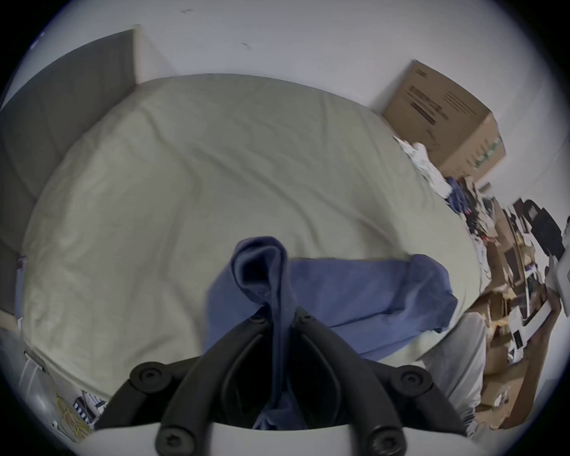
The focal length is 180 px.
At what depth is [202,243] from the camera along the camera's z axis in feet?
0.78

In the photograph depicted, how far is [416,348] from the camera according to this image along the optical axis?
240 millimetres

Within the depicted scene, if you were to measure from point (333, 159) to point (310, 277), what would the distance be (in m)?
0.32

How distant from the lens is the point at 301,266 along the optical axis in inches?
10.12

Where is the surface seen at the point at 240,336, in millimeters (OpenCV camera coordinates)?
(-21, 51, 72)

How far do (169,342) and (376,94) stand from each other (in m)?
1.40

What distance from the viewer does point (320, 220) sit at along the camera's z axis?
1.026ft

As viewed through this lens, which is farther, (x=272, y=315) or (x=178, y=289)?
(x=178, y=289)

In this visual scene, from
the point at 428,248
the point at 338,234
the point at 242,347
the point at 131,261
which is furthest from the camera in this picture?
the point at 428,248

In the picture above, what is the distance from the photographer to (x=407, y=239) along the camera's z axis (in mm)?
364

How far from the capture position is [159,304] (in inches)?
7.04

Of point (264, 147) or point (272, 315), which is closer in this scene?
point (272, 315)

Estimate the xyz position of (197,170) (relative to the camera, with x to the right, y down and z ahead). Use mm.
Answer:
(-165, -110, 297)

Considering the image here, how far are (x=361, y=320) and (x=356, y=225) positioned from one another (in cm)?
17.9

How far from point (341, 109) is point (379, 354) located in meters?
0.90

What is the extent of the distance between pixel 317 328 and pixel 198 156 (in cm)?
36.5

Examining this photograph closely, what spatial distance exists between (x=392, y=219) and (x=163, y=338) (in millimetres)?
495

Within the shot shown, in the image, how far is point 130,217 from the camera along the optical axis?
221 mm

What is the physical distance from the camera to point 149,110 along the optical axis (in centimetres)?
37.5

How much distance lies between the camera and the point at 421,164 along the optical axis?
2.000 ft

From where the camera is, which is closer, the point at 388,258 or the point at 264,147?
the point at 388,258

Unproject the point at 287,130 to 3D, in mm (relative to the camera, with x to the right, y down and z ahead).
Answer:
(7, -267, 438)

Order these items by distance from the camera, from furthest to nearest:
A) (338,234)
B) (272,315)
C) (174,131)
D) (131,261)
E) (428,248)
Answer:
1. (428,248)
2. (174,131)
3. (338,234)
4. (131,261)
5. (272,315)
